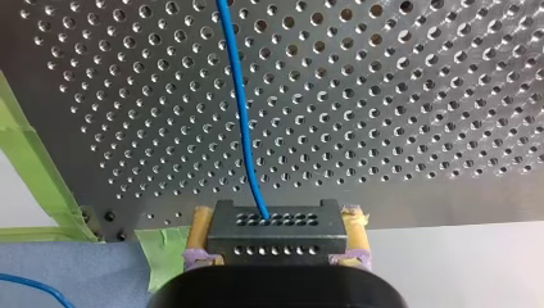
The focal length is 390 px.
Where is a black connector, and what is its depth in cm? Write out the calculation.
Location: (272, 238)
Edge pixels: (208, 231), (344, 231)
Apparent size = 344 − 208 = 136 px
Real size ≈ 3.8 cm
Distance from the camera = focal length × real size / apparent size = 390 × 3.8 / 136 = 10.9 cm
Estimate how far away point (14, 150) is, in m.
0.36
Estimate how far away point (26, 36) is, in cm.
29.4
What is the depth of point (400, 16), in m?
0.27
